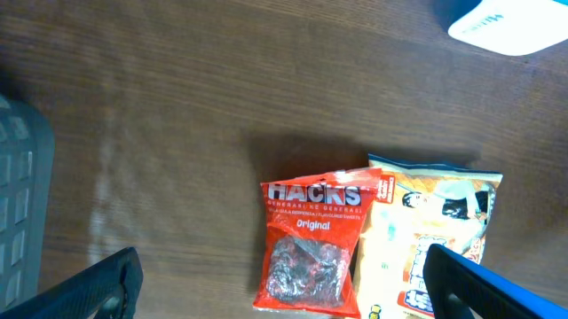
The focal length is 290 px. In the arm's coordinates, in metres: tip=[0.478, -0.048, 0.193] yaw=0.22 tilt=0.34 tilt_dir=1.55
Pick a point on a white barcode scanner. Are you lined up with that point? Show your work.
White barcode scanner: at (511, 27)
Where the gripper would land: (267, 168)
Error right in the picture ≈ 0.210 m
Error up in the picture ≈ 0.132 m
Picture right, in the arm's axes = (cos(yaw), sin(yaw)) = (cos(0.22), sin(0.22)) = (0.976, 0.218)
Picture up, in the arm's axes = (-sin(yaw), cos(yaw)) = (-0.218, 0.976)
Move = error right × picture right + error up × picture up = 0.210 × (0.976, 0.218) + 0.132 × (-0.218, 0.976) = (0.176, 0.175) m
New position = tip + move = (0.478, -0.048) + (0.176, 0.175) = (0.654, 0.127) m
Distance to move = √(0.176² + 0.175²) = 0.248 m
Lined up (within 0.02 m)? 0.248 ≥ 0.02, so no
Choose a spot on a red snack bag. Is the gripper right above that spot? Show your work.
Red snack bag: at (318, 204)
Where the gripper would land: (267, 168)
Error right in the picture ≈ 0.047 m
Error up in the picture ≈ -0.029 m
Picture right, in the arm's axes = (cos(yaw), sin(yaw)) = (cos(0.22), sin(0.22)) = (0.976, 0.218)
Picture up, in the arm's axes = (-sin(yaw), cos(yaw)) = (-0.218, 0.976)
Move = error right × picture right + error up × picture up = 0.047 × (0.976, 0.218) + (-0.029) × (-0.218, 0.976) = (0.052, -0.018) m
New position = tip + move = (0.478, -0.048) + (0.052, -0.018) = (0.530, -0.066) m
Distance to move = √(0.052² + (-0.018)²) = 0.055 m
Lined up (within 0.02 m)? 0.055 ≥ 0.02, so no
